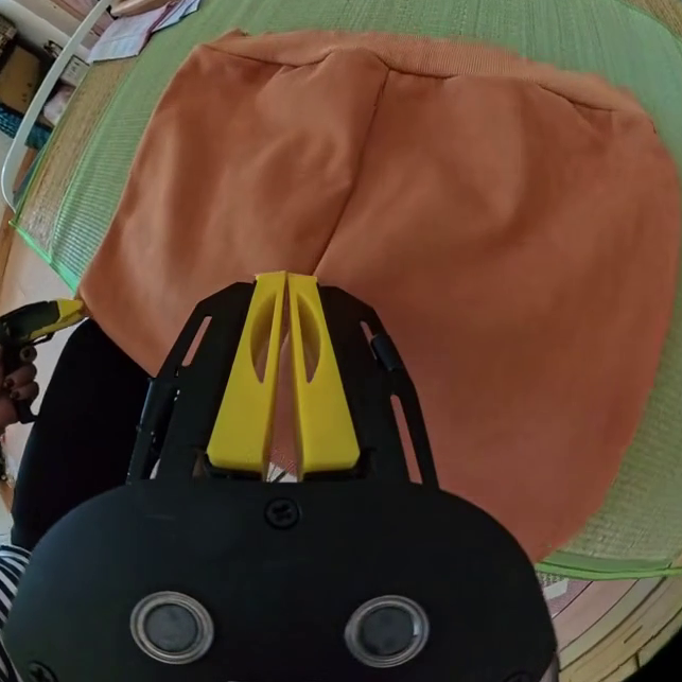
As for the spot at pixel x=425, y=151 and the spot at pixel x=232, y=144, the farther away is the spot at pixel x=232, y=144.
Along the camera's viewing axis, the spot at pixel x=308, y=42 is 0.20 metres out.
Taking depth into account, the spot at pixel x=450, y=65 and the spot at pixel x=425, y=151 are 0.10 metres apart.
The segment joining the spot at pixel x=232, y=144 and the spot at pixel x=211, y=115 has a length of 0.06 metres.
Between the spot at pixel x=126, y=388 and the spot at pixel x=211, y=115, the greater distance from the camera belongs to the spot at pixel x=126, y=388.
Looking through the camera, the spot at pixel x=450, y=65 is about 0.17 metres away.
